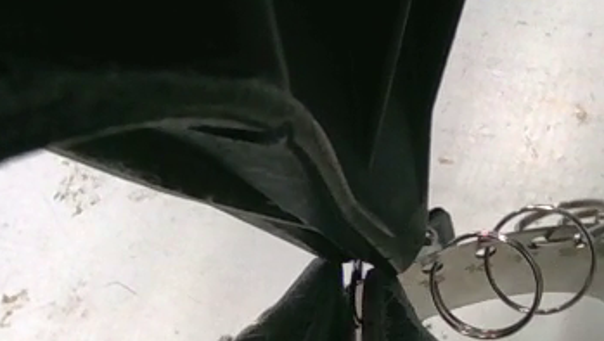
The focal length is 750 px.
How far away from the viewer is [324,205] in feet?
0.30

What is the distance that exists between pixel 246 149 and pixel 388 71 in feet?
0.10

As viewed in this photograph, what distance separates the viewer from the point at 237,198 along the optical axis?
0.10 meters

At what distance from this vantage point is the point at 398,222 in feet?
0.39

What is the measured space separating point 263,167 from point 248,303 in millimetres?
276

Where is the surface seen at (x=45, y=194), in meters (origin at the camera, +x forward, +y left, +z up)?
(0.423, 0.137, -0.014)

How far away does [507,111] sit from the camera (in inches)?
13.77

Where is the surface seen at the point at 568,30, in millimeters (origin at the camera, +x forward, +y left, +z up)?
(360, -132, 69)

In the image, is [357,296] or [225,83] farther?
[357,296]

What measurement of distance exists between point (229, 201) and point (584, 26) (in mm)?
309

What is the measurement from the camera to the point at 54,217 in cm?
41.3

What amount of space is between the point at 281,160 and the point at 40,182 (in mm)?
380

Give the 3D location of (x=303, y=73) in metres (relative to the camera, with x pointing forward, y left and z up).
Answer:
(0.087, 0.000, 0.011)

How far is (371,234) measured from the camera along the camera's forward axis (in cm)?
10.9

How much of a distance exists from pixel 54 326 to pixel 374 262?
29.5cm

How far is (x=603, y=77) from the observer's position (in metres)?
0.34

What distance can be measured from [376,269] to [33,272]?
31.1 centimetres

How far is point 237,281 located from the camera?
0.36 meters

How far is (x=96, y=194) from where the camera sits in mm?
411
